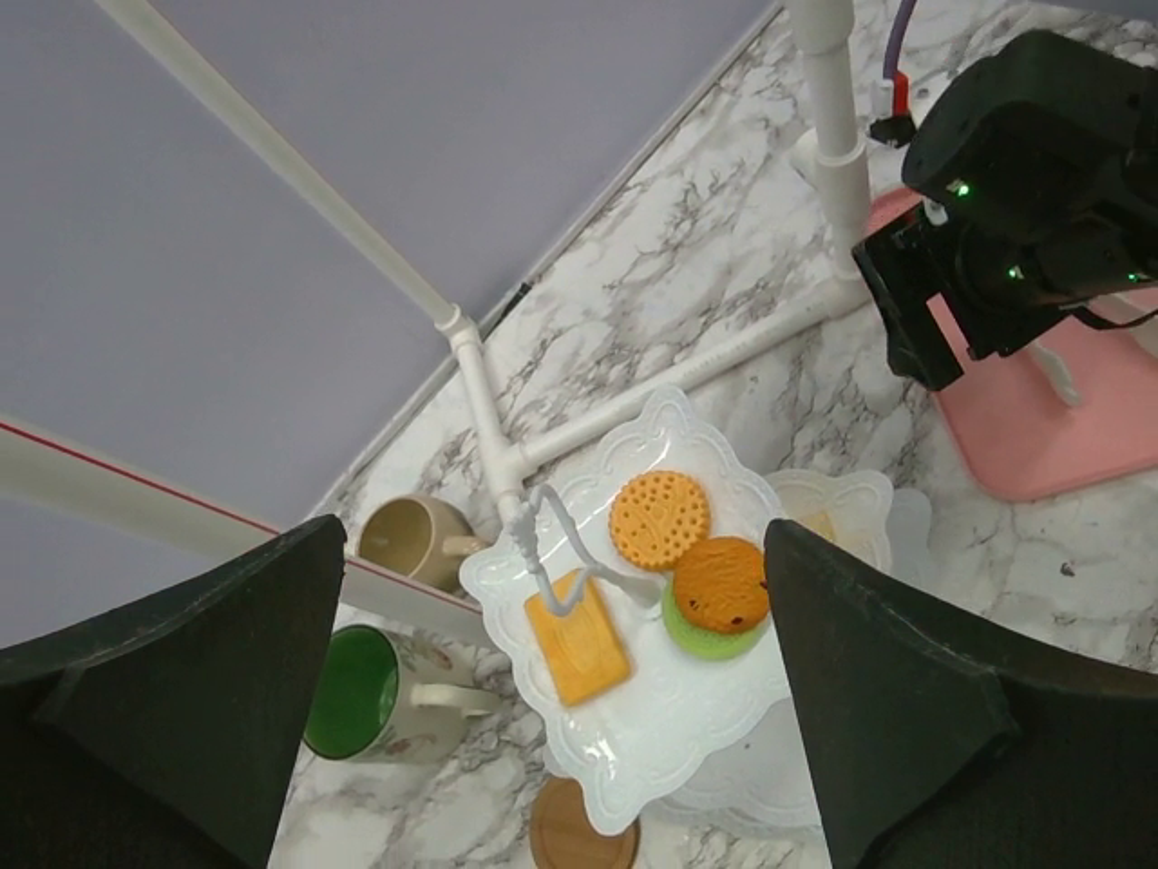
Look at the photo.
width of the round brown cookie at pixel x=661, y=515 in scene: 4.8 cm
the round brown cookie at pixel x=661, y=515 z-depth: 32.7 cm
